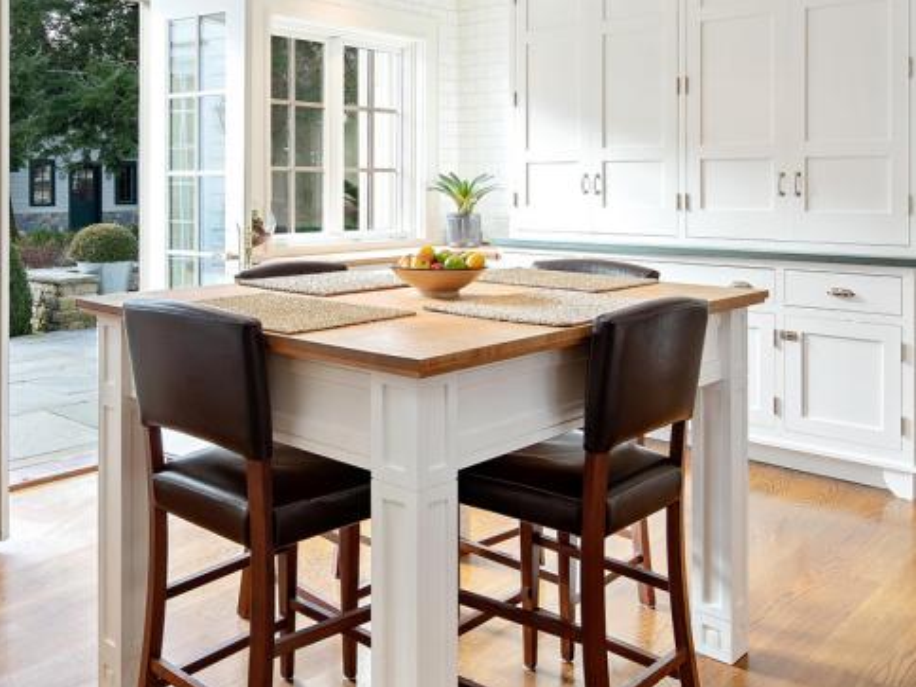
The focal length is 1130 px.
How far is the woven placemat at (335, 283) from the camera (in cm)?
286.7
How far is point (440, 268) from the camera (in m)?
2.604
